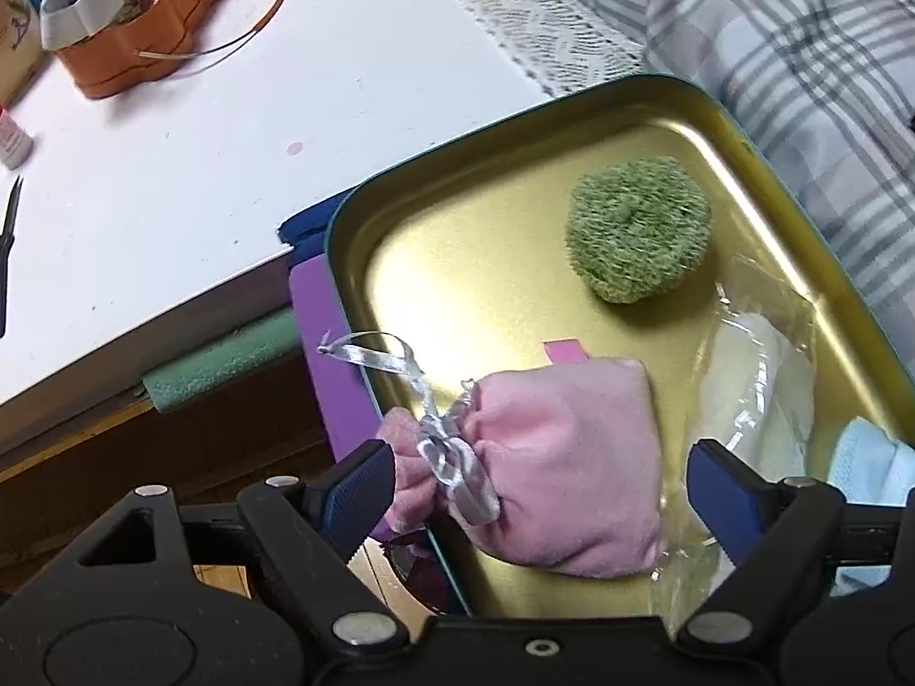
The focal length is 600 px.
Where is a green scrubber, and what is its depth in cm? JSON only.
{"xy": [637, 239], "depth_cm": 23.1}
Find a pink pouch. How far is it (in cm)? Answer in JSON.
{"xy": [572, 471], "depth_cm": 19.3}
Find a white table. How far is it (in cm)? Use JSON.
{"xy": [176, 147], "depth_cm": 34.8}
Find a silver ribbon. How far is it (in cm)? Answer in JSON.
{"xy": [442, 454], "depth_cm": 18.8}
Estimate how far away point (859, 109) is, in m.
0.24
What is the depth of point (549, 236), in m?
0.28
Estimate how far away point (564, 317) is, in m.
0.26
